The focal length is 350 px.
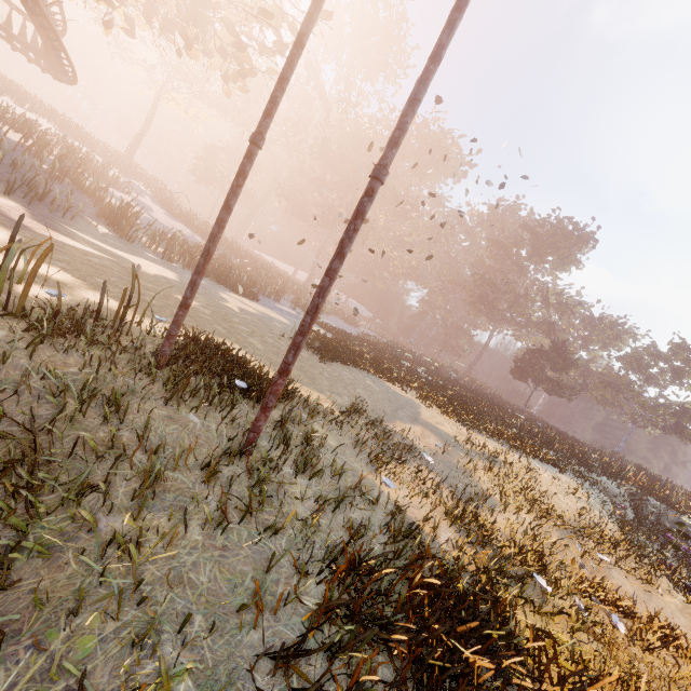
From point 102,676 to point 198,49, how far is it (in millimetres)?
19772

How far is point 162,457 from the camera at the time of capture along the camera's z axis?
3.35m

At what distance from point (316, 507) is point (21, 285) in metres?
6.67

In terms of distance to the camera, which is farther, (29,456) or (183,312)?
(183,312)

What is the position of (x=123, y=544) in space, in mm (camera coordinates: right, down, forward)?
(-1697, 1524, 2643)

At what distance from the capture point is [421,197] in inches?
2490

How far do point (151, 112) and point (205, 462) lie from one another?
47.8 m

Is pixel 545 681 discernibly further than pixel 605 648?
No

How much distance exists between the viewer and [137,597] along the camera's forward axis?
2.46 metres

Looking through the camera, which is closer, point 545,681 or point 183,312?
point 545,681

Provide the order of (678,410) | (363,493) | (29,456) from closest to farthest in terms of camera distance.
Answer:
(29,456) < (363,493) < (678,410)

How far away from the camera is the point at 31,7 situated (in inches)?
496

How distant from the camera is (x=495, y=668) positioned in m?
3.28

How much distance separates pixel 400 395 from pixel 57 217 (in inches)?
580

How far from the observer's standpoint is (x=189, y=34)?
1325 centimetres

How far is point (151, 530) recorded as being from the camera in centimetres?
294

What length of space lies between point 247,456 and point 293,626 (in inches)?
69.9

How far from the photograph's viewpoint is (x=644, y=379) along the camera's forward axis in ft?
150

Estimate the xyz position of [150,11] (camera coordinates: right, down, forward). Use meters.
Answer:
(-7.04, -12.07, 12.48)

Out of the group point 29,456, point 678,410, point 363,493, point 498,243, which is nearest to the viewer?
point 29,456

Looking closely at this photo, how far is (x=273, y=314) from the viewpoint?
18453 mm

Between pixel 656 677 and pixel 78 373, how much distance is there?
937cm

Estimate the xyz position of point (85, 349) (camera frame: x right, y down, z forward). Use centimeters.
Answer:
(-361, 5, 481)
